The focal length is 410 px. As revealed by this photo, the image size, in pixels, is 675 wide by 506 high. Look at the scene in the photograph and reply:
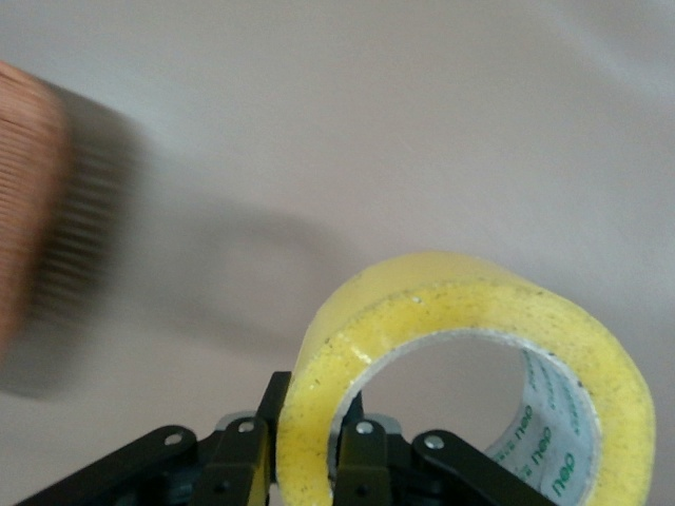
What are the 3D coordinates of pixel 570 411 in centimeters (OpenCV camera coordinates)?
(7.5, 5.1, 13.3)

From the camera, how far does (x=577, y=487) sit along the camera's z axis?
0.414 feet

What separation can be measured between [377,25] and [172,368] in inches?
12.32

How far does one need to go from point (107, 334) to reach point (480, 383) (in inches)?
12.13

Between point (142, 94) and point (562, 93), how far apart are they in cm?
32.0

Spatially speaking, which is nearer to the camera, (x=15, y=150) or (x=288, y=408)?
(x=288, y=408)

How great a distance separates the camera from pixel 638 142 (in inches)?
12.62

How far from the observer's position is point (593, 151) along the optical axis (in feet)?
1.051

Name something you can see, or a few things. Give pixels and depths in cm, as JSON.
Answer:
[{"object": "tape", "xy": [464, 315], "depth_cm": 11.5}]

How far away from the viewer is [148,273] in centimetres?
32.1

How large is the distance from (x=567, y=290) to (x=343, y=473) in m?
0.307

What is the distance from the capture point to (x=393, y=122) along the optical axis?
31.4 centimetres

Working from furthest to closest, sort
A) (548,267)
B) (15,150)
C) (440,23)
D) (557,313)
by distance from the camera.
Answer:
(548,267)
(440,23)
(15,150)
(557,313)

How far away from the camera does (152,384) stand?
13.13 inches

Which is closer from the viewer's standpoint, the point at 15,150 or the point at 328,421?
the point at 328,421

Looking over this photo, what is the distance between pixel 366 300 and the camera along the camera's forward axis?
0.123 metres

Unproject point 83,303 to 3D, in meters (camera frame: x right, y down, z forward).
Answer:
(-0.203, 0.036, 0.321)

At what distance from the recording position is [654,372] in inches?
13.57
